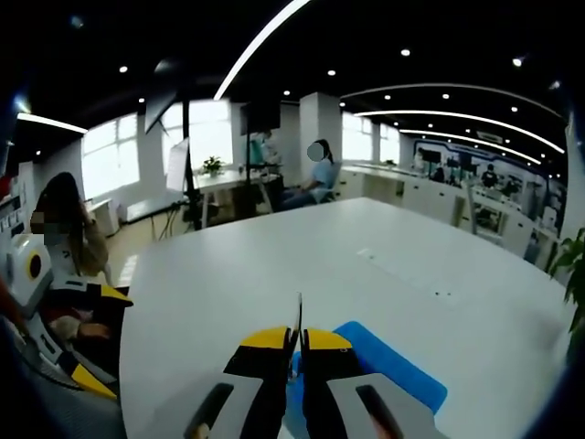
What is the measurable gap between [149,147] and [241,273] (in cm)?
425.9

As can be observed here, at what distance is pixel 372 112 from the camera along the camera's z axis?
400.5 cm

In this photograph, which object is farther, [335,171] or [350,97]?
[350,97]

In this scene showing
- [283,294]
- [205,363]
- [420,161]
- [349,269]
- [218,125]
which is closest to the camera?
[205,363]

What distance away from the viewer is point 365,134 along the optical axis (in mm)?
4701

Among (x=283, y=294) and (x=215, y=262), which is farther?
(x=215, y=262)

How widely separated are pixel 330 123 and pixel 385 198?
6.040 ft

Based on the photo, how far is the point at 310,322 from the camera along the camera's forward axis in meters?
0.295

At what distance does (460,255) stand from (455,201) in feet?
6.642

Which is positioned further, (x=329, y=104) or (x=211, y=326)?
(x=329, y=104)

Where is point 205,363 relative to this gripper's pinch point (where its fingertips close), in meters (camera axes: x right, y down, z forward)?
(-0.133, 0.125, 0.082)

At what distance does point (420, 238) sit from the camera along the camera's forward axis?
576 mm

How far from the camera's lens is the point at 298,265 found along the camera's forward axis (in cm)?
45.4

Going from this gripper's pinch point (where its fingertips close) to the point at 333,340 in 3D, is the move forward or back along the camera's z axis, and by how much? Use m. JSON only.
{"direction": "back", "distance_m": 0.041}

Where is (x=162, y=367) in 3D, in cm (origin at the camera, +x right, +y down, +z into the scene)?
(-19.7, 19.9, 18.1)

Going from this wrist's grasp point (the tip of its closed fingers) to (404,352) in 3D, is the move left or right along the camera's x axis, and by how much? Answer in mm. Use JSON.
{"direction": "right", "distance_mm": 161}

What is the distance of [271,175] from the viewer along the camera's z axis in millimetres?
2295

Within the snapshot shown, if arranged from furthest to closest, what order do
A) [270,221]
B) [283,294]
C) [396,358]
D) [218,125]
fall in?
[218,125], [270,221], [283,294], [396,358]

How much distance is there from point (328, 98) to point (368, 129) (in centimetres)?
211.4

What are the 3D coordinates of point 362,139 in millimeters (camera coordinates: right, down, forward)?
(1876, -2613, 4718)

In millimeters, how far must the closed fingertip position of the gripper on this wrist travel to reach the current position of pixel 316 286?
263

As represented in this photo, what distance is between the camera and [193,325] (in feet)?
0.894

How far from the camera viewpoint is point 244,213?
255.6 cm

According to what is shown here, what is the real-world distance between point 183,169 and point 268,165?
3.855ft

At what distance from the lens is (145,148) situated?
2846 mm

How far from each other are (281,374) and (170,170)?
1.021 m

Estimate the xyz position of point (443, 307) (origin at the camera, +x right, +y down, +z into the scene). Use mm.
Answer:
(298, 150, 281)
